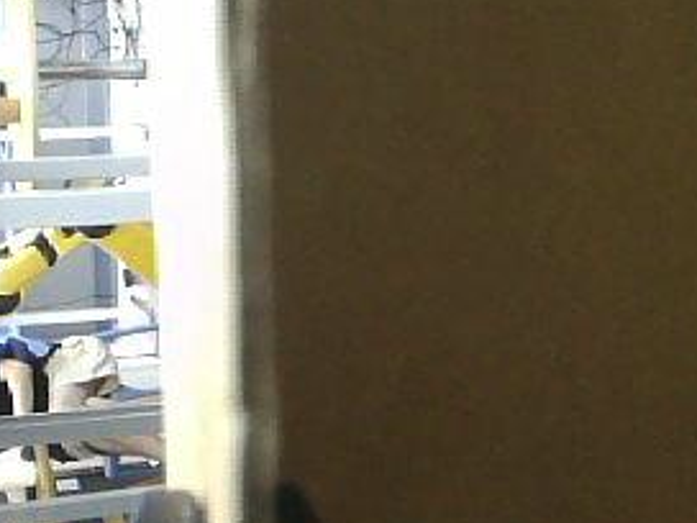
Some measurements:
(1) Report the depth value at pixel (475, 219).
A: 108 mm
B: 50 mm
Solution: A
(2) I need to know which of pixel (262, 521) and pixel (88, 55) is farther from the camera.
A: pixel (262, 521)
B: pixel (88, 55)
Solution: B
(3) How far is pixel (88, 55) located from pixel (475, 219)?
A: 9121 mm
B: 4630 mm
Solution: B
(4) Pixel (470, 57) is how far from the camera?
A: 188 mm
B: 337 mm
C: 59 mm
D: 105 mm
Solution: D
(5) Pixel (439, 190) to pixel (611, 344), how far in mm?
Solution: 21 mm.
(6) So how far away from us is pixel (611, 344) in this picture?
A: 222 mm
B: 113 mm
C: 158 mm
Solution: B
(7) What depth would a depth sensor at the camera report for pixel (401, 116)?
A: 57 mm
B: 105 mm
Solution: B
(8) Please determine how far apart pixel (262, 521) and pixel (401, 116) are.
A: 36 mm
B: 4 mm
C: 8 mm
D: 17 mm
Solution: A
